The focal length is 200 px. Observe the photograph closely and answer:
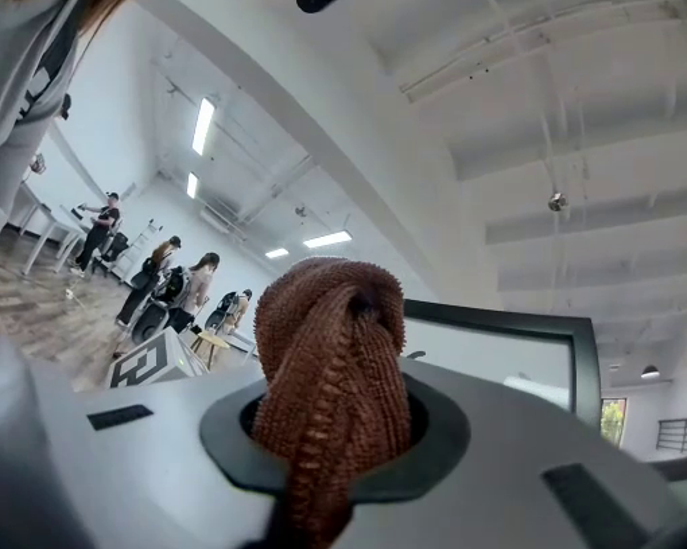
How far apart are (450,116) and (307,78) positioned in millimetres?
1582

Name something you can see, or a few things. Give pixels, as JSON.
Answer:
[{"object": "cloth", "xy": [329, 374]}]

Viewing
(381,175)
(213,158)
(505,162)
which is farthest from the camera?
(213,158)

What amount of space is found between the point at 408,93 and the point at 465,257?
94.98 inches

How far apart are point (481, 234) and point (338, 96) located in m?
3.067

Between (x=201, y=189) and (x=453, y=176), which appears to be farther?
(x=201, y=189)

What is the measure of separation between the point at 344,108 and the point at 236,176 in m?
2.967

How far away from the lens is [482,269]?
3693 millimetres

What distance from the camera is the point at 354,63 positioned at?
4.448 ft

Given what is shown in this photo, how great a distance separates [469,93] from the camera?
1.378 m

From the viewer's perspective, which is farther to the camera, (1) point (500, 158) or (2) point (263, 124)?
(2) point (263, 124)

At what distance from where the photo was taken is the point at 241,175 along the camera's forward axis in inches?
127.97

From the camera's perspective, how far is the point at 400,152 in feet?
5.738

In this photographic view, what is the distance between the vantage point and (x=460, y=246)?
2.730 meters

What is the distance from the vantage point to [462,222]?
289.7 cm

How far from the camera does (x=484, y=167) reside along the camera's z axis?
78.88 inches

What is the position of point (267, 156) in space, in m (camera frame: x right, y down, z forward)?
(-1.196, -1.834, 2.756)

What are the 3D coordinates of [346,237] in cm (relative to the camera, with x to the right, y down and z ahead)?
(6.8, -71.1, 388.5)
